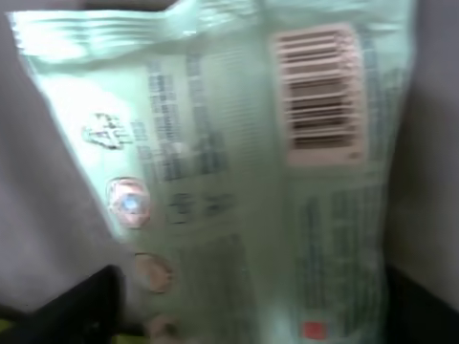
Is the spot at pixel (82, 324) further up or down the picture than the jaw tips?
In the picture, the spot at pixel (82, 324) appears further down.
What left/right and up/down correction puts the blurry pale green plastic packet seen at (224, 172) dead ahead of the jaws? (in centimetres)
Translate 0 cm left and 4 cm up.
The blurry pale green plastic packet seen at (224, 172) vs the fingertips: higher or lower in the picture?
The blurry pale green plastic packet seen at (224, 172) is higher in the picture.
